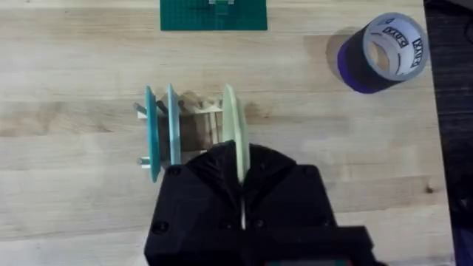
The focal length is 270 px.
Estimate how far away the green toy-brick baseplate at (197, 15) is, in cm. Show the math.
Real size: about 16.0 cm
Edges: (160, 15), (266, 15)
Size in pixels = 266 - 160 = 106 px
Distance from the camera = focal length * real size / size in pixels = 270 * 16.0 / 106 = 40.8 cm
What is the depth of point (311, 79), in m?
0.420
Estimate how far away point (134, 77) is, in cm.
39.2
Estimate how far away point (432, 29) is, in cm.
146.7
